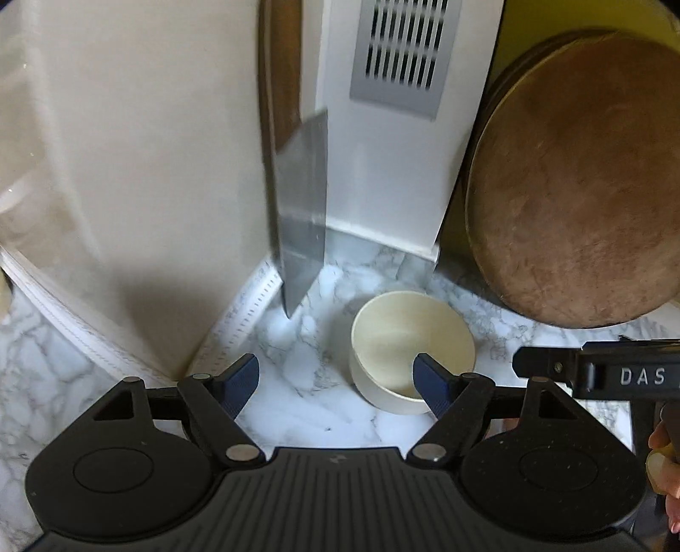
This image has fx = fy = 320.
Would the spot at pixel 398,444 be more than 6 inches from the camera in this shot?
Yes
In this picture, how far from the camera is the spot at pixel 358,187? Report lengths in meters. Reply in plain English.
Along the camera's viewing axis, the spot at pixel 358,187 is 0.320 meters out.
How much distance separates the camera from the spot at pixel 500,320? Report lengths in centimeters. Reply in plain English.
The spot at pixel 500,320 is at a depth of 35.7 centimeters.
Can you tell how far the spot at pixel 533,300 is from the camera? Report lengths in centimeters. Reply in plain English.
The z-distance from the camera to the spot at pixel 533,300 is 33.6 centimeters.
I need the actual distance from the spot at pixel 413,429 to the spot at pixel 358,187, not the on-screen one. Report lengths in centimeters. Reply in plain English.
The actual distance between the spot at pixel 413,429 and the spot at pixel 358,187 is close to 24.3 centimeters.
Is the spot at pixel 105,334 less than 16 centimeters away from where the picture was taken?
No
